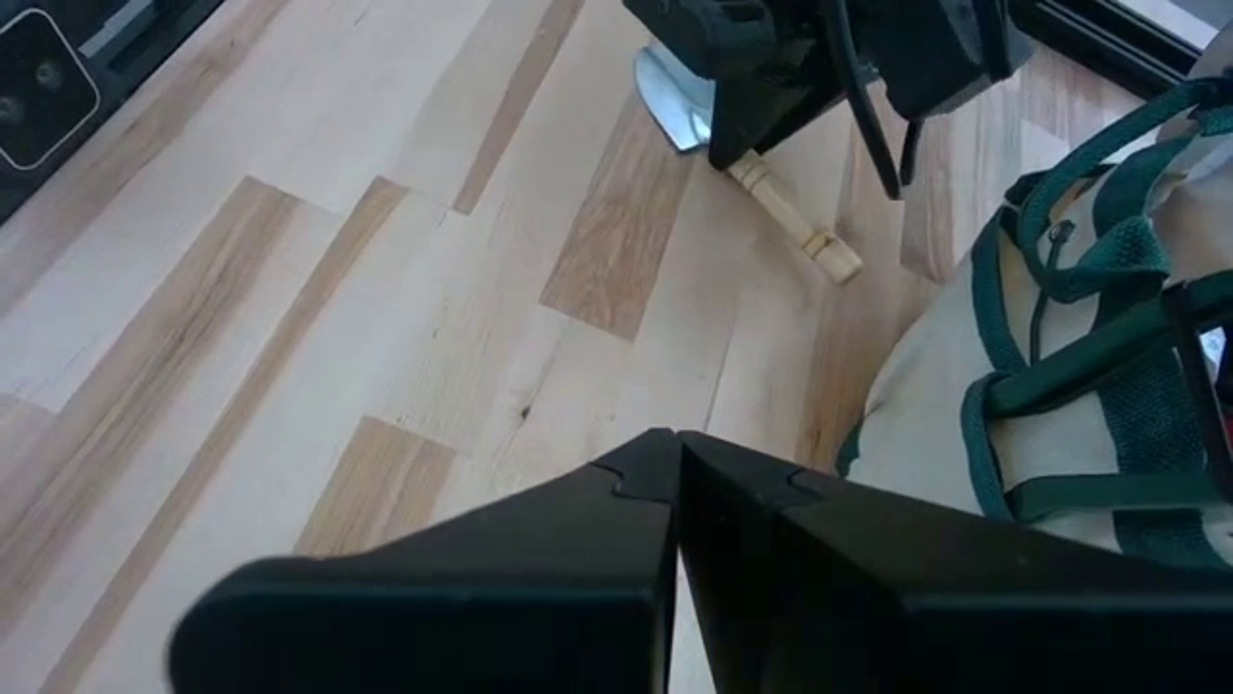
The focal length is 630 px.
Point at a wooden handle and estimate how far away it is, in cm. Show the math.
Location: (823, 247)
Edge pixels: (739, 160), (852, 276)
Apparent size = √((852 - 739)² + (276 - 160)²) = 162 px
True size ≈ 8.6 cm
Distance from the camera = focal length · true size / apparent size = 630 · 8.6 / 162 = 33.4 cm
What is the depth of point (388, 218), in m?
0.268
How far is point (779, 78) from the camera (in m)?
0.271
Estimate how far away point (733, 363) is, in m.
0.295
